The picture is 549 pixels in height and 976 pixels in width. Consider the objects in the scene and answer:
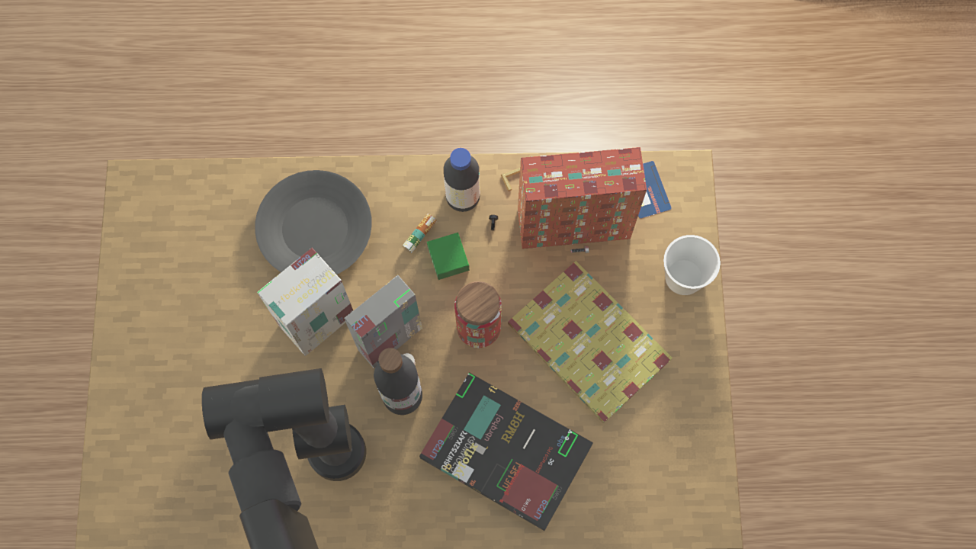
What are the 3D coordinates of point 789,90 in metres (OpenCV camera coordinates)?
(0.707, -0.432, 2.824)

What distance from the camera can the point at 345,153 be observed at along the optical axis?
9.117ft

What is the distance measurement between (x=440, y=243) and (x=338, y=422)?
37.8 cm

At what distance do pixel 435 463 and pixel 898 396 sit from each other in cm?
129.5

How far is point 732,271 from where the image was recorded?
8.831 ft

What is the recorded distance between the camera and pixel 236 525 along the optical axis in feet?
5.70

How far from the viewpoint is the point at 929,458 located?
100.98 inches

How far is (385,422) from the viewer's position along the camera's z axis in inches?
70.19

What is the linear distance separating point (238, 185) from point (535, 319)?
515 millimetres

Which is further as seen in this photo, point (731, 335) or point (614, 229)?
point (731, 335)

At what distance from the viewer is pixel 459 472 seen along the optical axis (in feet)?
5.70

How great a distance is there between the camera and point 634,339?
1.81 m

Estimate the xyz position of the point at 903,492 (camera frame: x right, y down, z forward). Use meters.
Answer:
(0.877, 0.460, 2.544)

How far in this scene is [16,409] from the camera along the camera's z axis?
2.60 m

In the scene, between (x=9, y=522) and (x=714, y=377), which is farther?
(x=9, y=522)

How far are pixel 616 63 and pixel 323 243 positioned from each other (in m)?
1.22

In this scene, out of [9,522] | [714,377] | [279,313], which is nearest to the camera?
[279,313]

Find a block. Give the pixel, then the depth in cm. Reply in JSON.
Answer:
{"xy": [447, 255], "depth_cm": 183.2}
